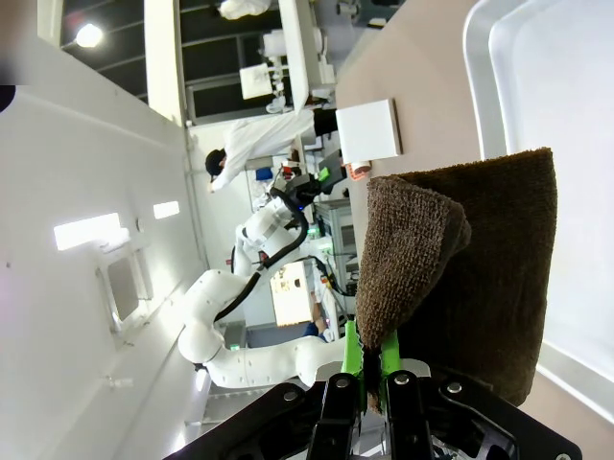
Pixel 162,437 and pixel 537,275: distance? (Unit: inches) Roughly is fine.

145

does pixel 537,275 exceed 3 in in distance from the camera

yes

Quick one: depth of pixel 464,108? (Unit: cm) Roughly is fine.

37

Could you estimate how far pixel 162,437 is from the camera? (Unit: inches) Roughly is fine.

114

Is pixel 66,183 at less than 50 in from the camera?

no

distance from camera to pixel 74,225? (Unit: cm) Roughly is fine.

222

